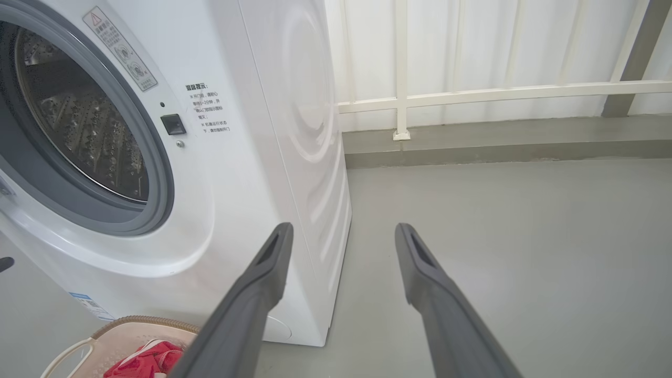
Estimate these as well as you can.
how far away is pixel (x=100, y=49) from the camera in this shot roughly 0.251 m
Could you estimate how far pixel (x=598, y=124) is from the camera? roughly 1.020 m
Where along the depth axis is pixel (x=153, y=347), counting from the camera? roughly 0.460 m
